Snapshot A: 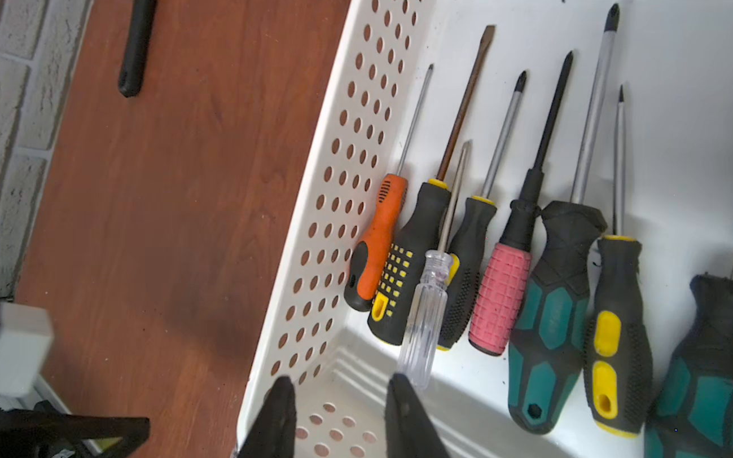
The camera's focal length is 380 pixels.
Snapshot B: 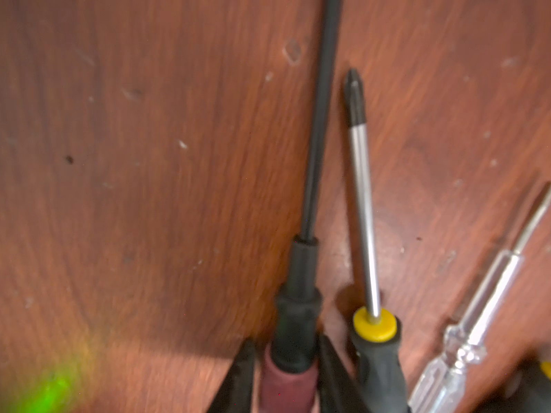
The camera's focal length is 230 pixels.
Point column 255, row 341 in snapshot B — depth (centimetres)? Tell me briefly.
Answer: Its depth is about 9.3 cm.
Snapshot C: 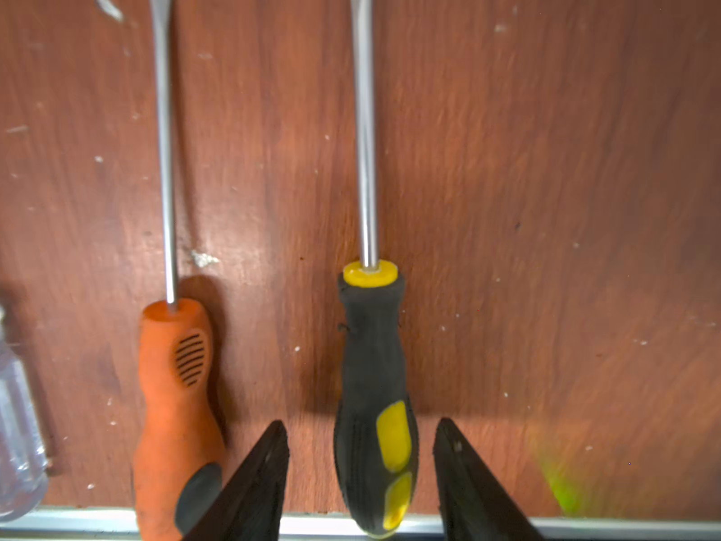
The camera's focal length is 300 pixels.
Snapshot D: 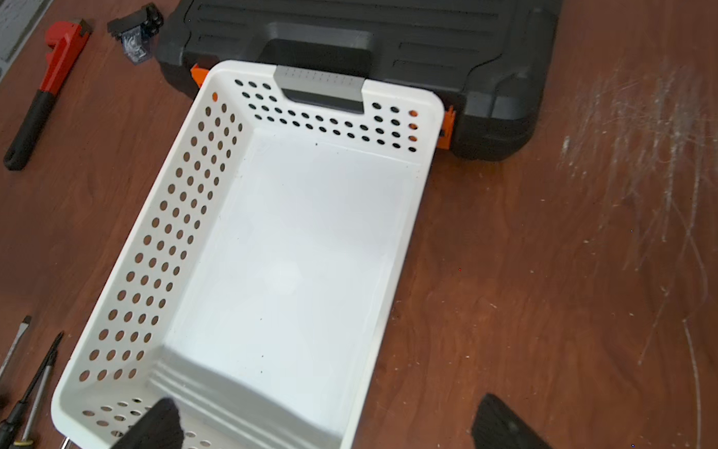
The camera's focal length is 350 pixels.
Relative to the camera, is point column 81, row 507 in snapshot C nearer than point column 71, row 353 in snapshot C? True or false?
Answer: False.
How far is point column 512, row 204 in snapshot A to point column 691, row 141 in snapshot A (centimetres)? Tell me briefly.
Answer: I get 8.6 cm.
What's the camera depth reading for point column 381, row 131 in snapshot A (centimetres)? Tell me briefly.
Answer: About 24.1 cm.
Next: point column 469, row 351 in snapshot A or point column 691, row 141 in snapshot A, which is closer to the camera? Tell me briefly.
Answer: Point column 691, row 141 in snapshot A, I think.
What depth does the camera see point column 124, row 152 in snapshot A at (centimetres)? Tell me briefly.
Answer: Its depth is about 39.4 cm.
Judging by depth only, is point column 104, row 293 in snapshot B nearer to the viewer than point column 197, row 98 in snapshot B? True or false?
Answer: False.
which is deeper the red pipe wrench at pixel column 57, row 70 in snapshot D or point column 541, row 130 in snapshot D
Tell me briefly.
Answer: Farther: the red pipe wrench at pixel column 57, row 70 in snapshot D
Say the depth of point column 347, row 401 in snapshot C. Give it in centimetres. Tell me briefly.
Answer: Approximately 8.8 cm.
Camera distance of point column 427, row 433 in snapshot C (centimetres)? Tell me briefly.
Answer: Around 11.3 cm.
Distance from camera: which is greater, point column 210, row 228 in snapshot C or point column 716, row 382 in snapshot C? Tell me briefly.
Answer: The more distant is point column 716, row 382 in snapshot C.
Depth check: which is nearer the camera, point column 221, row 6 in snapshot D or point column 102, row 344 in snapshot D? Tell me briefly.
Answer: Point column 102, row 344 in snapshot D.
